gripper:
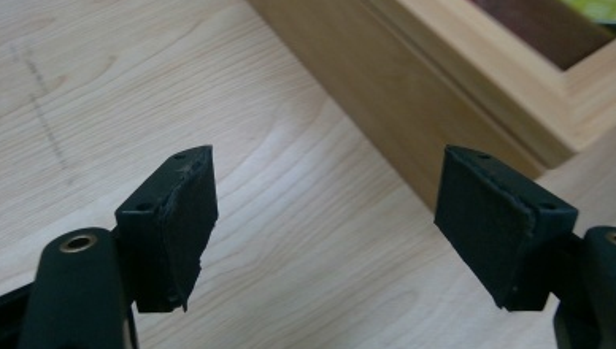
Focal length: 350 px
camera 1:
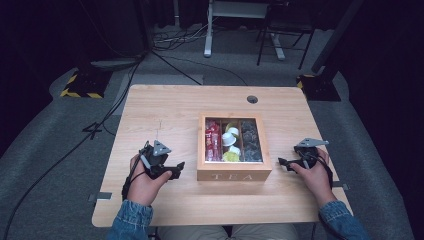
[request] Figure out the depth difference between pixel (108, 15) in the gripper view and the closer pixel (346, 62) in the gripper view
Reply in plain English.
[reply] Roughly 2.3 inches.
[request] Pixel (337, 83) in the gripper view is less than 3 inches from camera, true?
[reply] no
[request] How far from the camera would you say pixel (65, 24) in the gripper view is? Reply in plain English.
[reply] Roughly 9.5 inches from the viewpoint.
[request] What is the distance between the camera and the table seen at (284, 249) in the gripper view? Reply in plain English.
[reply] About 6.9 inches from the camera.
